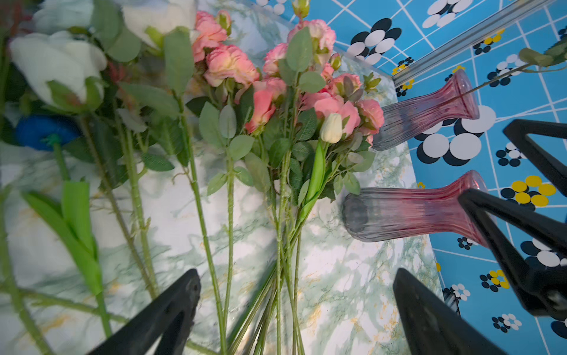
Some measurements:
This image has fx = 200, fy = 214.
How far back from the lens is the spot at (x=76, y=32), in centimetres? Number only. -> 17.9
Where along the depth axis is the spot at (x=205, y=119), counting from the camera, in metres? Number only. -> 0.250
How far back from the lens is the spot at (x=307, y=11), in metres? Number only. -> 0.307
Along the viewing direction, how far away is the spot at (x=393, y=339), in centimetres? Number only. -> 42.7
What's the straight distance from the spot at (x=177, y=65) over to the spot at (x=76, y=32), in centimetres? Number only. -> 8.2
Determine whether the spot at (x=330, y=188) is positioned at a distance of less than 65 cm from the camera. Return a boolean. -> True
